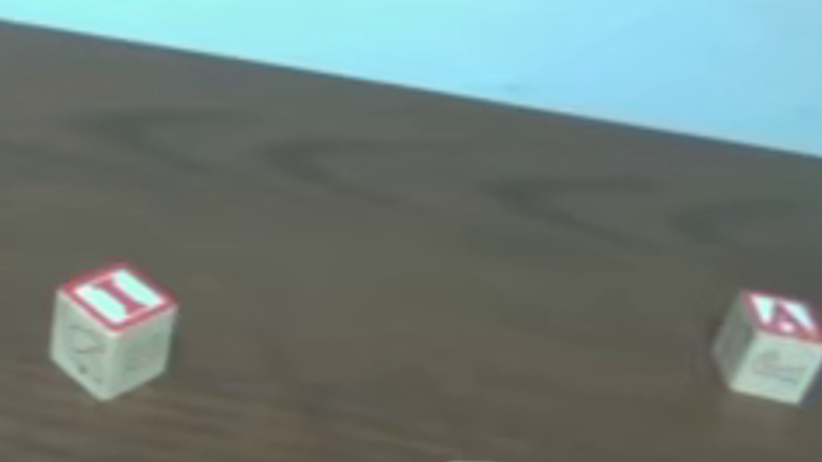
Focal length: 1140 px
Question: Tell me how wide the white block at (117, 306) is.
Answer: 0.040 metres

Question: Find the distance between the white block at (117, 306) and the camera.
Answer: 0.379 metres

